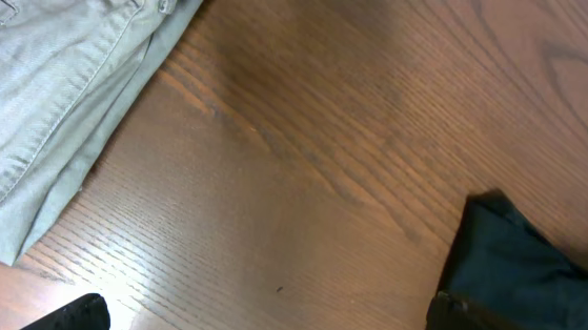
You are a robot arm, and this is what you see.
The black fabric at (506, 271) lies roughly 382 mm from the fingertips.
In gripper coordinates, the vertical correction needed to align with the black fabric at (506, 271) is 171 mm down.
